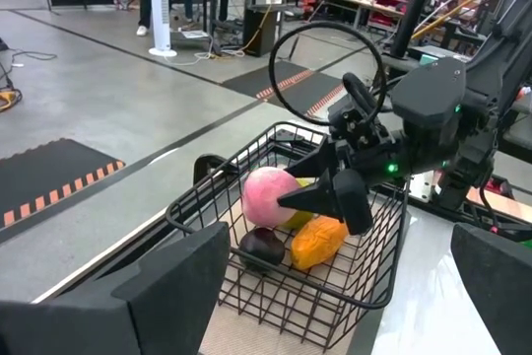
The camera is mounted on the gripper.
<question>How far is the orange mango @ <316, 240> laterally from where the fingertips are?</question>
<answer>left 0.8 cm</answer>
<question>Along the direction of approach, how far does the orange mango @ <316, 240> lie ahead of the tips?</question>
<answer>26.9 cm</answer>
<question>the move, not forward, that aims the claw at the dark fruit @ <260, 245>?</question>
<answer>left 7.6 cm; down 15.0 cm</answer>
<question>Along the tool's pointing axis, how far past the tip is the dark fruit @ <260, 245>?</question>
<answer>24.0 cm</answer>
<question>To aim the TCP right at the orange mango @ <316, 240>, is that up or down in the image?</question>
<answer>down</answer>
